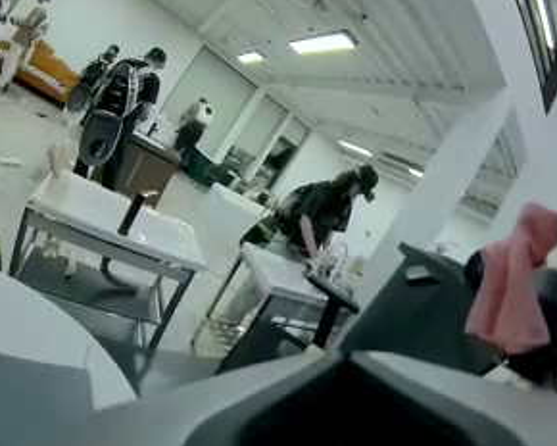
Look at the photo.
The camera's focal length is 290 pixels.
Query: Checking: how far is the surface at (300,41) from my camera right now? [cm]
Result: 301 centimetres
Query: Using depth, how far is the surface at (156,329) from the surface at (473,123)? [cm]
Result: 249 centimetres
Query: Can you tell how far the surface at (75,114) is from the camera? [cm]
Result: 455 centimetres
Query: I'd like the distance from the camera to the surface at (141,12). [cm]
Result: 437 centimetres
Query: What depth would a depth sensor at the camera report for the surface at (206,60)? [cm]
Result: 494 centimetres
